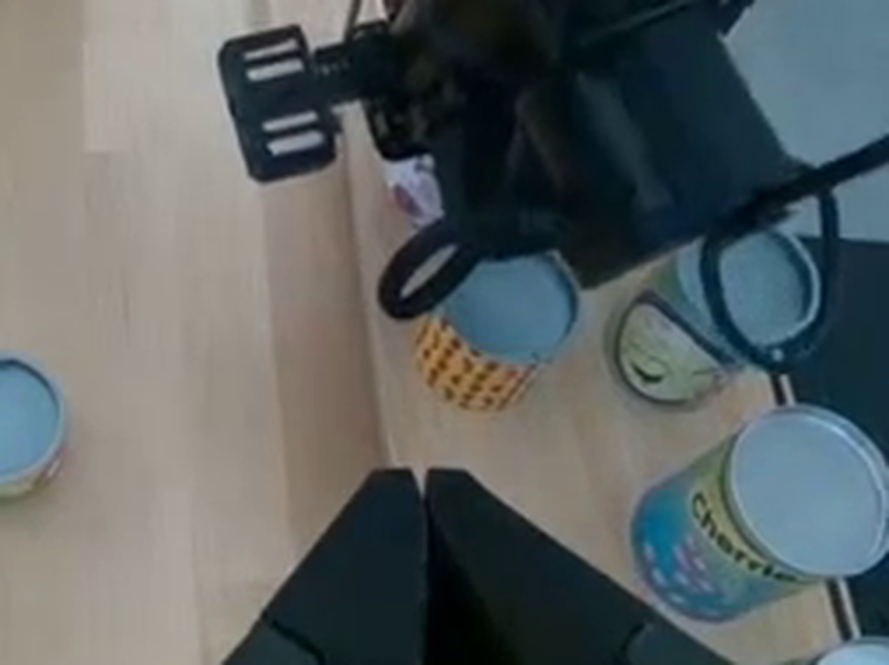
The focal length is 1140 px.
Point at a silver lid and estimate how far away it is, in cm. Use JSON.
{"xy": [810, 477], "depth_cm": 43.5}
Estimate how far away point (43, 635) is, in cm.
50.8
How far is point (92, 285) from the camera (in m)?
0.584
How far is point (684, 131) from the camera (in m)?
0.318
